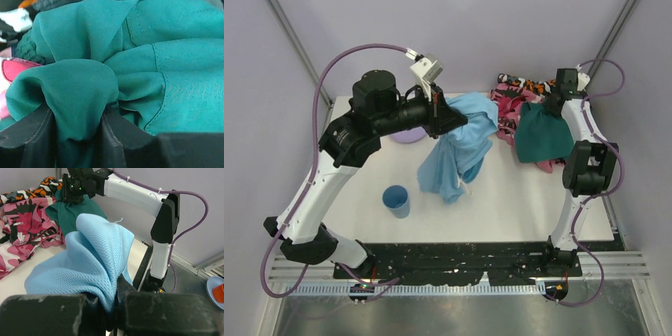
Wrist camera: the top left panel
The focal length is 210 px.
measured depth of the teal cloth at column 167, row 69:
14 cm
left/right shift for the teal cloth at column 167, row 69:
Right 6 cm
